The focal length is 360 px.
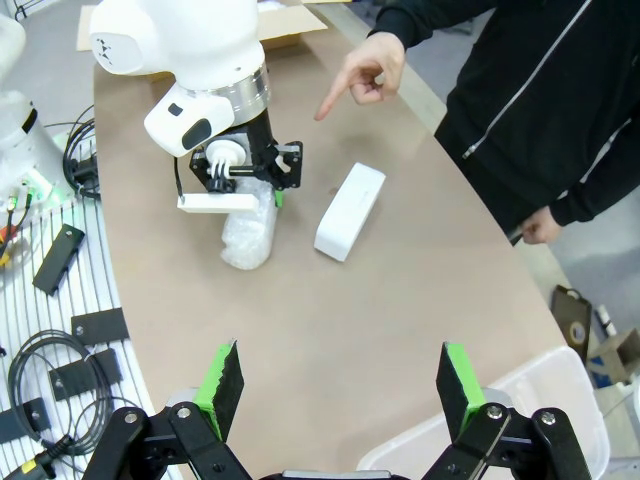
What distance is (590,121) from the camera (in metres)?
0.467

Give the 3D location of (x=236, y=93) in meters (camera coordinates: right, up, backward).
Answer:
(-0.074, 0.138, -0.299)

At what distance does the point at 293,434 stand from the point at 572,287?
1848 mm

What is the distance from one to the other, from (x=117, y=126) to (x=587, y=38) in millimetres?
835

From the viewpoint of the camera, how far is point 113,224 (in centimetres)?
50.6

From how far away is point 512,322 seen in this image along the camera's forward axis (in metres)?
0.500

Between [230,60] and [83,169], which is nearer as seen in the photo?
[230,60]

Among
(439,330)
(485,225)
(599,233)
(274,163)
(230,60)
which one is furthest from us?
(599,233)

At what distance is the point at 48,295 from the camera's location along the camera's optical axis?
568 mm

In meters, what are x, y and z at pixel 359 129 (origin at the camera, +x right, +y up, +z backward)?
(0.072, 0.215, -0.633)

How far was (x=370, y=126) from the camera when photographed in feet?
2.100

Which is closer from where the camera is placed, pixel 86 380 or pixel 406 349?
pixel 406 349

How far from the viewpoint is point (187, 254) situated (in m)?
0.498

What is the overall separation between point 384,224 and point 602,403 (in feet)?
5.618

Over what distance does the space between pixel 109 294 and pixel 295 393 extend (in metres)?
0.410

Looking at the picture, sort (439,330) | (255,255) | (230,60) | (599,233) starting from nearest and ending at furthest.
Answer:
(230,60), (255,255), (439,330), (599,233)

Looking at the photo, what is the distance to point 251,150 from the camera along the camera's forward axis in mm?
358

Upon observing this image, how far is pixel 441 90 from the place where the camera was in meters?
2.051

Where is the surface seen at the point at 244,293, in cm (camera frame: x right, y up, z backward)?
(-10.1, -6.1, -48.2)

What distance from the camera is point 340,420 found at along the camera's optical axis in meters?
0.421

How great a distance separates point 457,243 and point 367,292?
6.86 inches

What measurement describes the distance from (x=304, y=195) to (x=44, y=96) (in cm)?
240.6

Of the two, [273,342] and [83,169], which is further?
[83,169]
